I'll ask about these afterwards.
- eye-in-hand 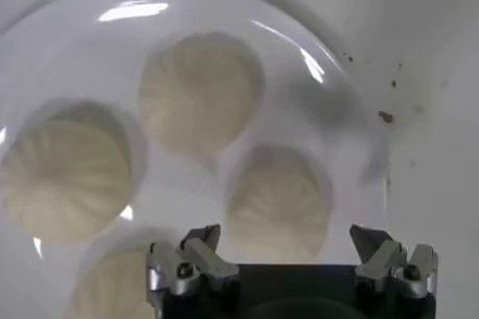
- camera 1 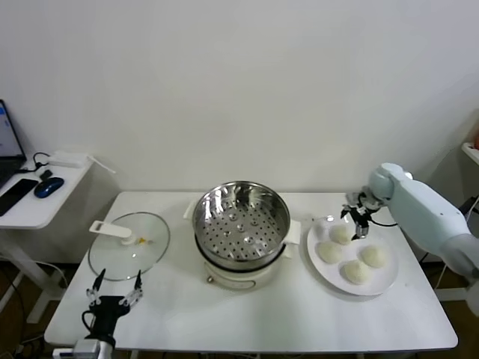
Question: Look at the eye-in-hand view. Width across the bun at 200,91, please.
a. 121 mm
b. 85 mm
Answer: b

